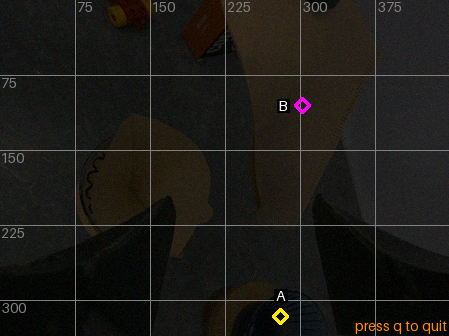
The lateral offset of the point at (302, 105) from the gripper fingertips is 25 mm right.
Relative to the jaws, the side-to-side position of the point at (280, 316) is 36 mm right.
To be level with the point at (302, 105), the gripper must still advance 19 mm.
